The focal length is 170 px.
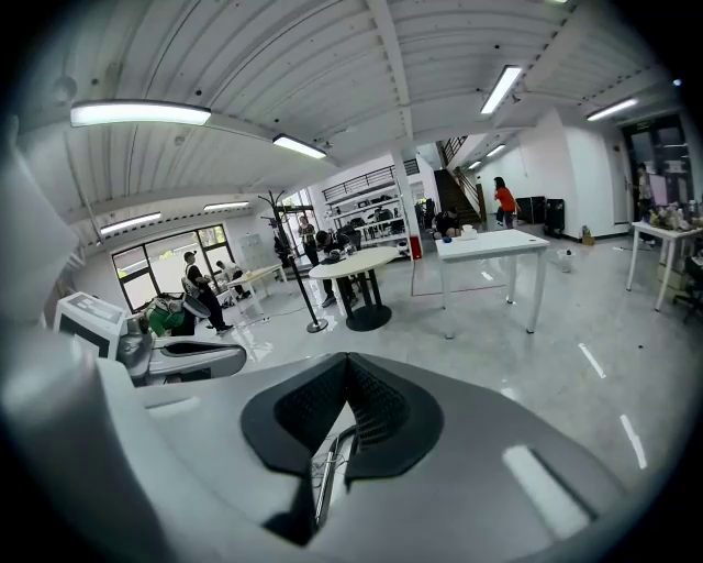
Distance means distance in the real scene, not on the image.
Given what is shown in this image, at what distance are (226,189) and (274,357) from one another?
11.972 feet

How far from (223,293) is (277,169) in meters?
3.93

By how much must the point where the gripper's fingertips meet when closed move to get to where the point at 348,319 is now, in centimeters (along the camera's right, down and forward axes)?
(0.4, 42.0, 182.5)

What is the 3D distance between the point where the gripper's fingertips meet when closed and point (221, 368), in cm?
11.2

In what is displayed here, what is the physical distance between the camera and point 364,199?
11.434ft

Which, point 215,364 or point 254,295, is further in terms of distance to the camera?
point 254,295

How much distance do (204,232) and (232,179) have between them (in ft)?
8.99

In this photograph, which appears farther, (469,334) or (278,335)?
(278,335)

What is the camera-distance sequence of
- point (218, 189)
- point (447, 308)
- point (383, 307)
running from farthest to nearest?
point (218, 189), point (383, 307), point (447, 308)

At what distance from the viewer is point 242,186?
3.24m

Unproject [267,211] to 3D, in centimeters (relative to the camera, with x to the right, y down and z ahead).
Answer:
(-278.7, -232.3, 512.6)

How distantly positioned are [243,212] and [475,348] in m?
6.60

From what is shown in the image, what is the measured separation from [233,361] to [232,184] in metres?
4.32

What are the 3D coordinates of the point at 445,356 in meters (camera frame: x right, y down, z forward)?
(0.698, 0.560, 1.041)

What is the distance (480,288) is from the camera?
1.64 meters

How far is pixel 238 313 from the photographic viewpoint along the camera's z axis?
3.26 m

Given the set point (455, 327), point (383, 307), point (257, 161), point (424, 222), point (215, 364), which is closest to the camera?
point (215, 364)

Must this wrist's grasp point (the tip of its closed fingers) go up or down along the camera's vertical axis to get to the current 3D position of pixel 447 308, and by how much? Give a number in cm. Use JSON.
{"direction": "down", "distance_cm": 16.1}

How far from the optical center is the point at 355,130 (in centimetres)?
235.4

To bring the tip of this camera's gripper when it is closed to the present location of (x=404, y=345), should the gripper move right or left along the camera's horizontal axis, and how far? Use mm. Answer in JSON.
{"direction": "right", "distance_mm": 471}

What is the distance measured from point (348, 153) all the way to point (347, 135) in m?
0.80

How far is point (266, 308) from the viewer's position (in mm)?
3161

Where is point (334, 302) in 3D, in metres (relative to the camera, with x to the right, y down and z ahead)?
(-0.222, 0.358, 2.512)

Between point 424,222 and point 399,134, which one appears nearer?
point 399,134

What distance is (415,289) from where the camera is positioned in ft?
7.02

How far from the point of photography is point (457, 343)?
43.49 inches

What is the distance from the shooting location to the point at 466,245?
3.319ft
